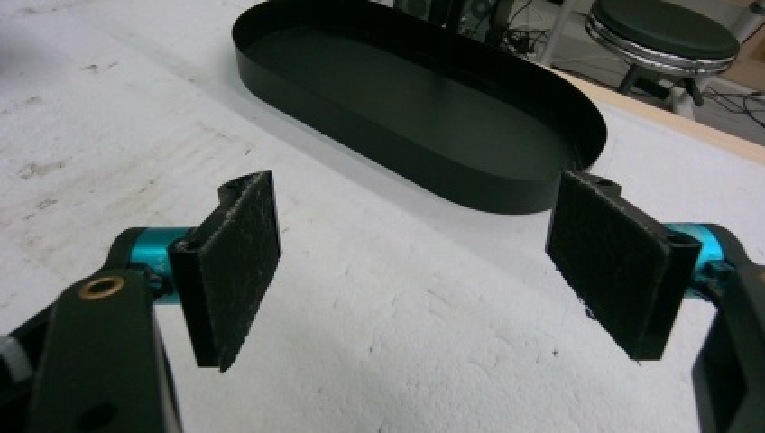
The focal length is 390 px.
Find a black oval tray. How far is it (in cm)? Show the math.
Pixel: (462, 116)
Opposite edges: (233, 28), (585, 169)
Size in pixels = √((585 - 233)² + (169 - 28)²) = 379 px
Physical size ≈ 28.8 cm
Depth = focal length · physical size / size in pixels = 390 · 28.8 / 379 = 29.6 cm
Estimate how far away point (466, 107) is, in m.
0.319
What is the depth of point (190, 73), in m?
0.307
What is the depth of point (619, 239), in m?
0.085
